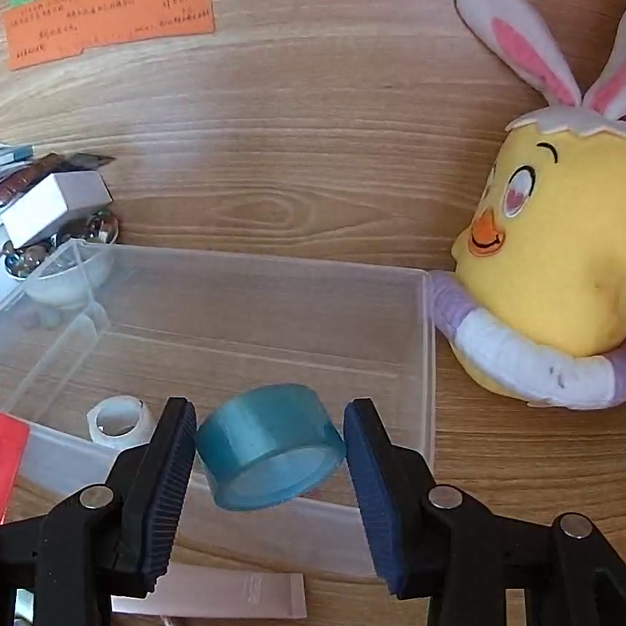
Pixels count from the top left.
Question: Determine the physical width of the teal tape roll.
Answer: 3.4 cm

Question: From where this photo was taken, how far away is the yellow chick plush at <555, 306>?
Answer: 18.5 cm

